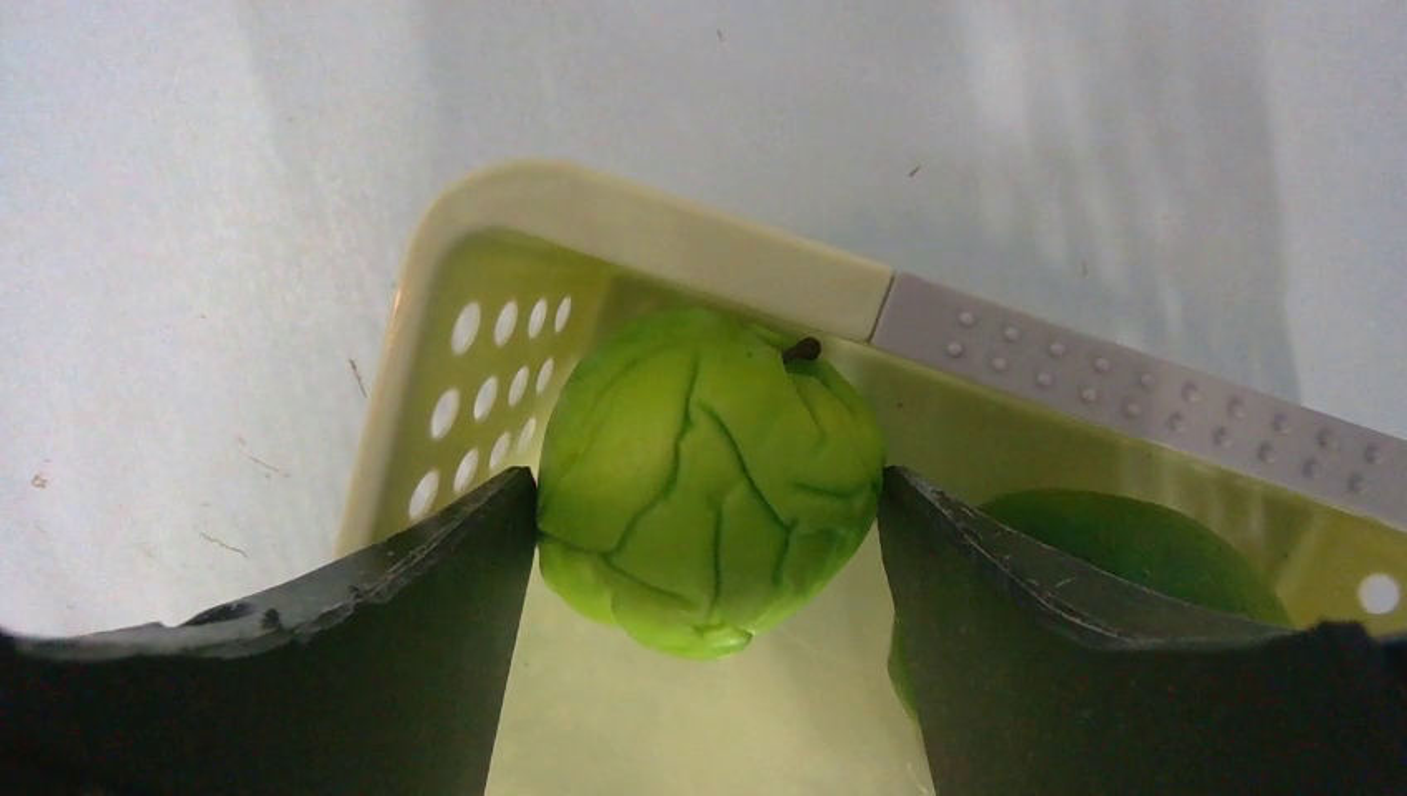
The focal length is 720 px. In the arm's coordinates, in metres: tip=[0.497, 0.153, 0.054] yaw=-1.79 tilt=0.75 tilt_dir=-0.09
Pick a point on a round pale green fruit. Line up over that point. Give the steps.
Round pale green fruit: at (710, 471)
Where the gripper would land: (706, 482)
Gap right in the image ~ 0.004 m
Gap up in the image ~ 0.008 m
Image right, in the arm's axes = (cos(yaw), sin(yaw)) = (cos(-1.79), sin(-1.79)) = (-0.217, -0.976)
Image up, in the arm's axes = (-sin(yaw), cos(yaw)) = (0.976, -0.217)
Move = gap right * image right + gap up * image up = 0.004 * (-0.217, -0.976) + 0.008 * (0.976, -0.217) = (0.007, -0.006) m
Goal = tip + move = (0.497, 0.153) + (0.007, -0.006) = (0.504, 0.147) m
Distance to move = sqrt(0.007**2 + (-0.006)**2) = 0.009 m
Lined up to begin with (within 0.02 m)? 0.009 < 0.02, so yes
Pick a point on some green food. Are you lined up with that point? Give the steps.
Green food: at (1130, 538)
Where the gripper would land: (706, 482)
Gap right in the image ~ 0.085 m
Gap up in the image ~ -0.009 m
Image right, in the arm's axes = (cos(yaw), sin(yaw)) = (cos(-1.79), sin(-1.79)) = (-0.217, -0.976)
Image up, in the arm's axes = (-sin(yaw), cos(yaw)) = (0.976, -0.217)
Move = gap right * image right + gap up * image up = 0.085 * (-0.217, -0.976) + (-0.009) * (0.976, -0.217) = (-0.027, -0.081) m
Goal = tip + move = (0.497, 0.153) + (-0.027, -0.081) = (0.470, 0.072) m
Distance to move = sqrt((-0.027)**2 + (-0.081)**2) = 0.085 m
Lined up (within 0.02 m)? 0.085 >= 0.02, so no
